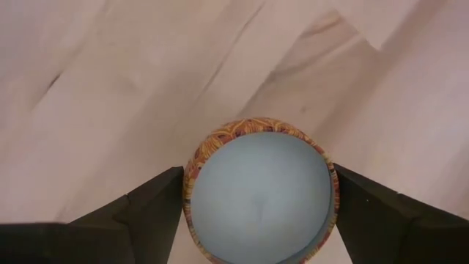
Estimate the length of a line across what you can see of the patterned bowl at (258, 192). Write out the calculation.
Actual size ≈ 6.0 cm
Edge pixels: (182, 190), (339, 190)
Apparent size = 339 - 182 = 157 px
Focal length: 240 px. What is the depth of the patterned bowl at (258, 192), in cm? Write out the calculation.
Depth = focal length × actual size / apparent size = 240 × 6.0 / 157 = 9.2 cm
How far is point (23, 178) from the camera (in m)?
0.14
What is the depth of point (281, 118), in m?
0.15
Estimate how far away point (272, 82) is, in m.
0.15
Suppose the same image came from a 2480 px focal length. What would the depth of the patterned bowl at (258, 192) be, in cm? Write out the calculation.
Depth = focal length × actual size / apparent size = 2480 × 6.0 / 157 = 94.8 cm
